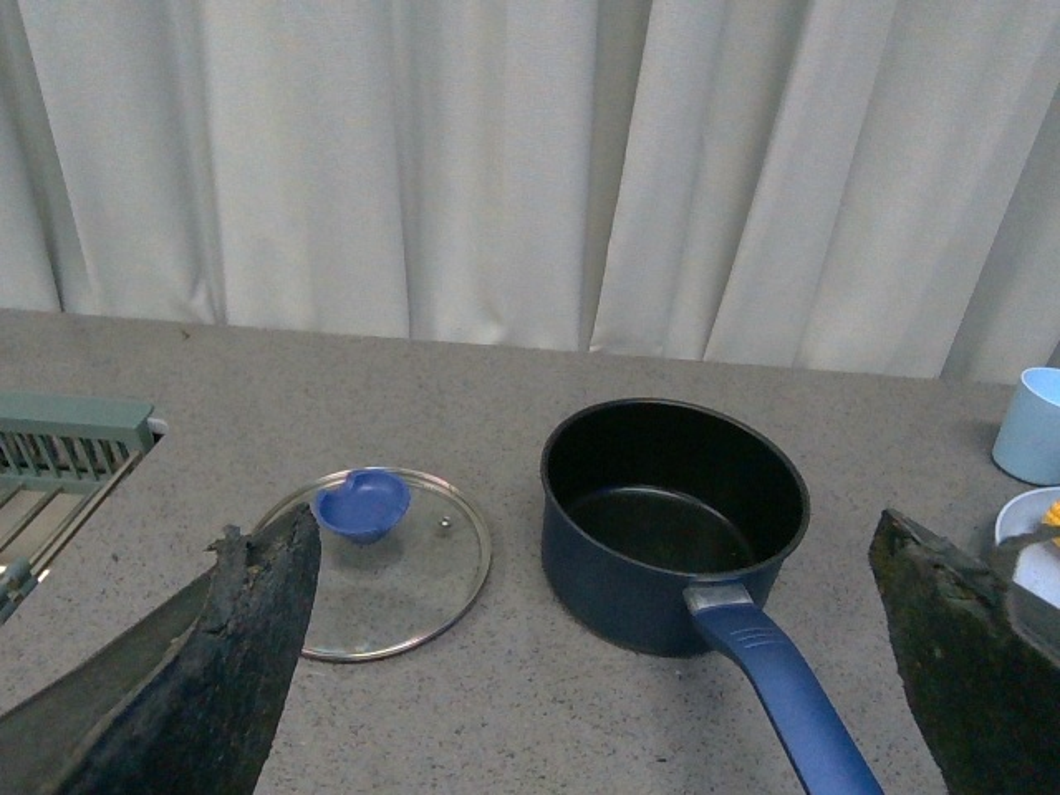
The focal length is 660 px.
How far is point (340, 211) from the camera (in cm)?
64.7
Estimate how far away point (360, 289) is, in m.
0.69
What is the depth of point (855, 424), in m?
0.64
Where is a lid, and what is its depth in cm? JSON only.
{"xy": [391, 603], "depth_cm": 42.7}
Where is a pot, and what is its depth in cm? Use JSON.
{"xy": [679, 512], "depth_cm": 50.9}
